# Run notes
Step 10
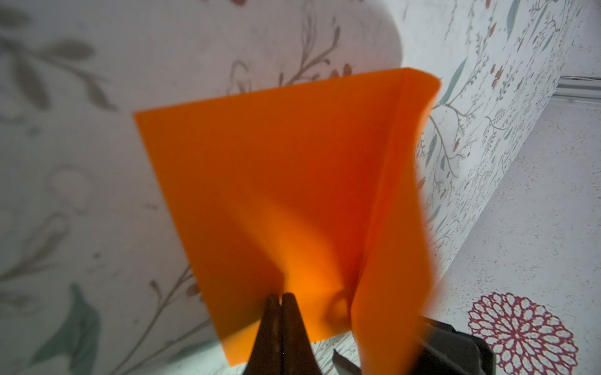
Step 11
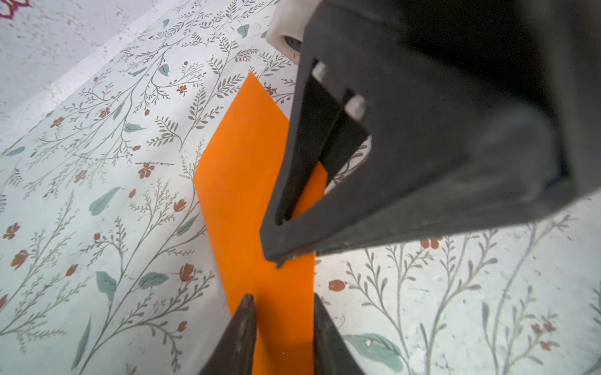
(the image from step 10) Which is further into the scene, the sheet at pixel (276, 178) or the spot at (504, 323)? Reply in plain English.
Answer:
Between the spot at (504, 323) and the sheet at pixel (276, 178), the one that lies farther from the camera is the spot at (504, 323).
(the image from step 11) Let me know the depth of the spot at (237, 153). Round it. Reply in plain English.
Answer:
Looking through the camera, the spot at (237, 153) is about 14cm away.
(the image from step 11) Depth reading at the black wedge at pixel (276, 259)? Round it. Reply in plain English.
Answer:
The black wedge at pixel (276, 259) lies at roughly 8cm from the camera.
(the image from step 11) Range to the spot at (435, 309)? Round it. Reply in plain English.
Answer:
Looking through the camera, the spot at (435, 309) is about 11cm away.
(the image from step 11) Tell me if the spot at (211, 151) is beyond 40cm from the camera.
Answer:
no
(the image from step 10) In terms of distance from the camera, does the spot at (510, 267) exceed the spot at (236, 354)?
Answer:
yes
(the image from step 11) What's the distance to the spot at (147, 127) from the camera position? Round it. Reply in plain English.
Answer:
The estimated depth of the spot at (147, 127) from the camera is 23cm.
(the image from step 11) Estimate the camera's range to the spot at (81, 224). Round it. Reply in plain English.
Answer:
The distance from the camera to the spot at (81, 224) is 19cm.
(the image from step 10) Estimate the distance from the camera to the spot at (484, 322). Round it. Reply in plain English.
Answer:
Seen from the camera, the spot at (484, 322) lies at a depth of 53cm.
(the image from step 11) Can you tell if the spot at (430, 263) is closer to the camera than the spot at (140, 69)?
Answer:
yes
